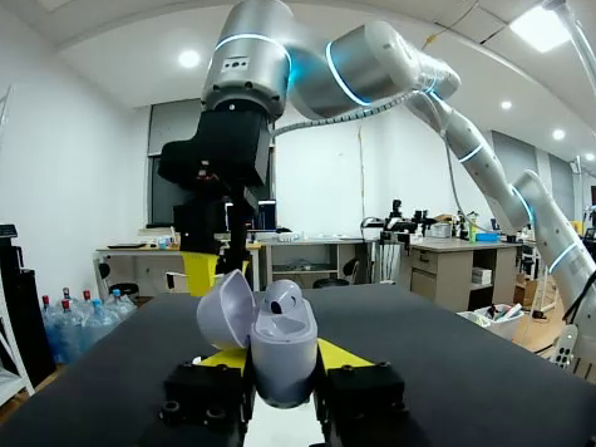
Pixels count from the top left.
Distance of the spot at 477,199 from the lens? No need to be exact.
Looks like 3.1 m.

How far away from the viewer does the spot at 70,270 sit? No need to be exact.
I'd say 1.6 m.

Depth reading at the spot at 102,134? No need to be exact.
I'd say 2.1 m.

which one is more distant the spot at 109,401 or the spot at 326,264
the spot at 326,264

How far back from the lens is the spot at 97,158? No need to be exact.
2.1 m from the camera.

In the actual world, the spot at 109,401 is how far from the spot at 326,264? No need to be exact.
I'd say 2.7 m.

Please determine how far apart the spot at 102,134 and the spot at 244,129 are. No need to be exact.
Roughly 2.9 m in a straight line.

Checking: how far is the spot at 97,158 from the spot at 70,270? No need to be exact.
Roughly 1.2 m in a straight line.

